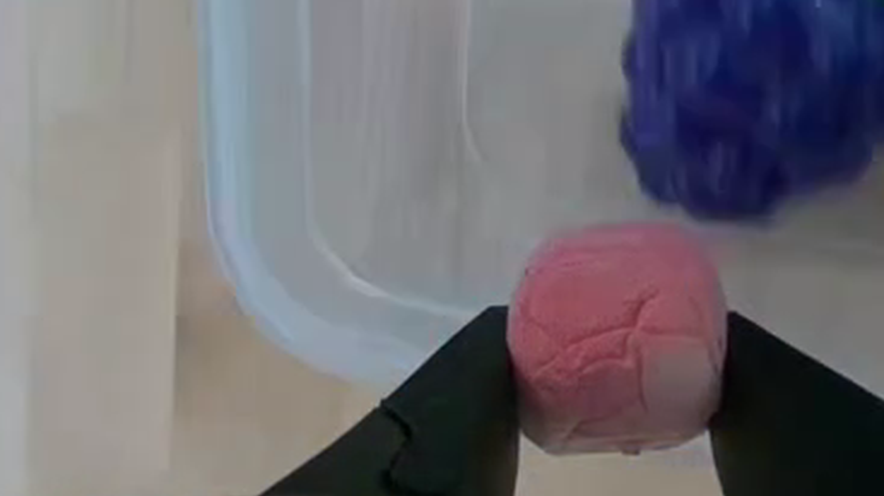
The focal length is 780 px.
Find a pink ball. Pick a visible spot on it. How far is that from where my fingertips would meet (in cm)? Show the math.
Where the fingertips would meet: pixel (623, 353), depth ~ 11.0 cm
Pink ball: pixel (617, 319), depth ~ 8.8 cm
Forward = object depth - fingertip depth = 8.8 - 11.0 = -2.2 cm
Right of the fingertips ~ -0.3 cm
Down from the fingertips ~ -0.8 cm
Total distance = sqrt(forward**2 + right**2 + down**2) = sqrt((-2.2)**2 + (-0.3)**2 + (-0.8)**2) = 2.4 cm
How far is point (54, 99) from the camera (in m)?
0.20
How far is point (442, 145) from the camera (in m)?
0.17
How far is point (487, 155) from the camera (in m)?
0.17
